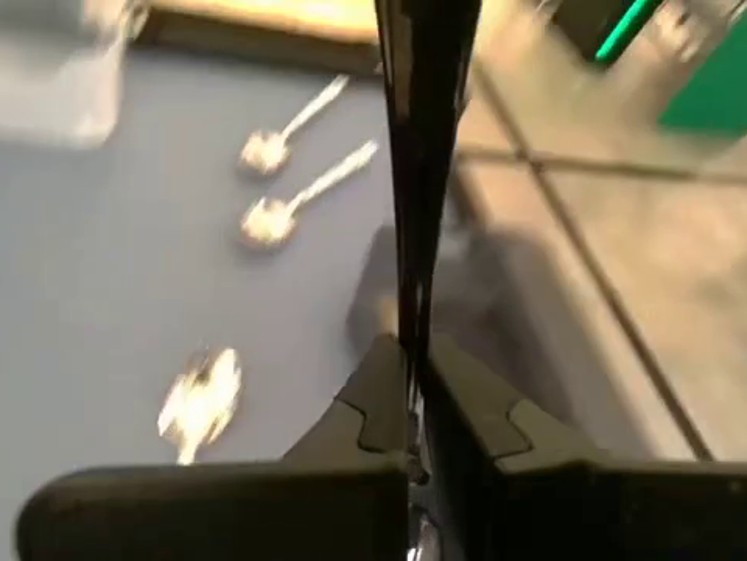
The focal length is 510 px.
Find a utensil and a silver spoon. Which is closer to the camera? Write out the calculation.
Utensil: at (204, 396), depth ≈ 30.2 cm
Silver spoon: at (266, 225), depth ≈ 38.7 cm
Compare the depths: 30.2 < 38.7
Closer to the camera: utensil
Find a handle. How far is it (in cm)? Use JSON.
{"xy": [360, 156], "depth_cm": 47.7}
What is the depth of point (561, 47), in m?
2.98
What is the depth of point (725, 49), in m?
2.45
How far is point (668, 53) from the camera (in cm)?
315.4
